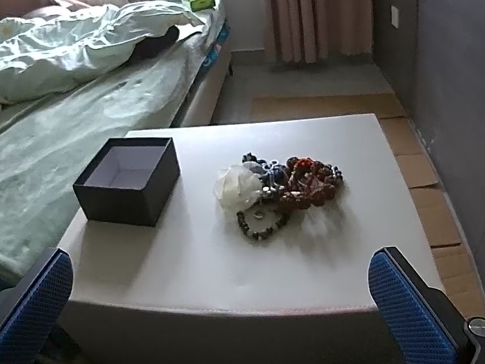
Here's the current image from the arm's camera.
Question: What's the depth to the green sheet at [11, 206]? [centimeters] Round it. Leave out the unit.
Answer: 50

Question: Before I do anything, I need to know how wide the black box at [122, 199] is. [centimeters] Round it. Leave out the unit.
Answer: 13

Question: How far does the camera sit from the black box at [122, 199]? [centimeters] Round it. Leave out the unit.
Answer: 41

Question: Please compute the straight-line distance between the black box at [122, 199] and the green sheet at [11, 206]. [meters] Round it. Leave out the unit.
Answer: 0.24

